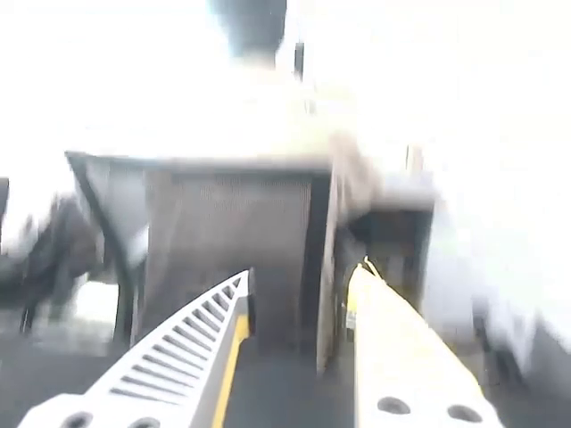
Q1. Could you estimate how far point x=29, y=32 is from the camera (centimetres)?
A1. Approximately 174.1 centimeters

Q2. What depth does the camera see point x=539, y=47 at (centimetres)?
A2. Approximately 92.3 centimeters

Q3. Distance, point x=29, y=32 to point x=556, y=51 (centimetres)?
A3. Approximately 192.1 centimeters

Q4. Which one is less deep in the scene, point x=560, y=407 or point x=556, y=51?
A4. Point x=560, y=407

Q5. Point x=23, y=22 or point x=187, y=408, farther from camera?
A5. Point x=23, y=22

Q6. What depth does the camera see point x=494, y=118 at (centimetres)?
A6. Approximately 106.3 centimeters

